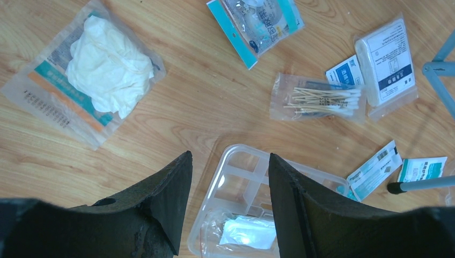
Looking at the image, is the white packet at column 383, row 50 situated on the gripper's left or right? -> The white packet at column 383, row 50? right.
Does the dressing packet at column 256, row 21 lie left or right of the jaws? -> That's right.
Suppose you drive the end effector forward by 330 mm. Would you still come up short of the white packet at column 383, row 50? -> no
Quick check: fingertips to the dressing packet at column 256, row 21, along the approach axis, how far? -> Close to 0.172 m.
